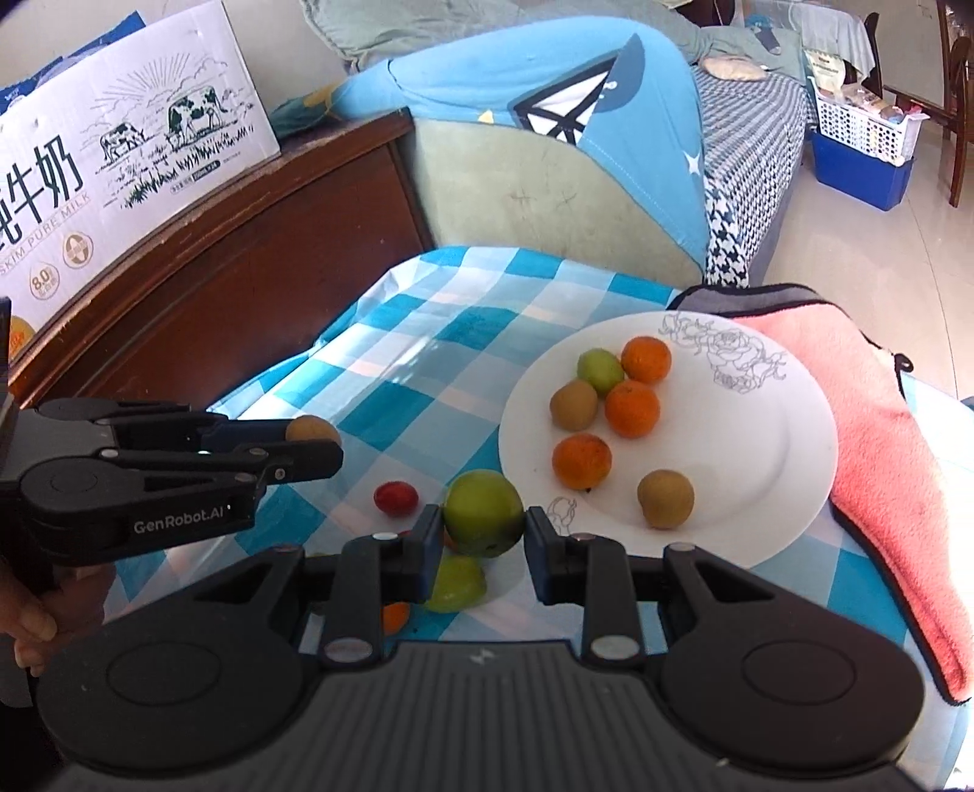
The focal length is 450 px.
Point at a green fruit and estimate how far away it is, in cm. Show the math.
Location: (481, 507)
Edge pixels: (483, 470), (483, 557)
Span in pixels = 557 − 470 = 87 px
Real span ≈ 2.8 cm
Depth = focal length × real span / span in pixels = 450 × 2.8 / 87 = 14.5 cm
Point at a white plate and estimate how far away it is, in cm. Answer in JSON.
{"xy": [746, 424], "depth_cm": 23.6}
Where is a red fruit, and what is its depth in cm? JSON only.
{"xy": [397, 499], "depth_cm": 25.6}
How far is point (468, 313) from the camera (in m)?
0.403
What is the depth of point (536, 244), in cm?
44.3
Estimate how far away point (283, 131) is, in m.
0.541
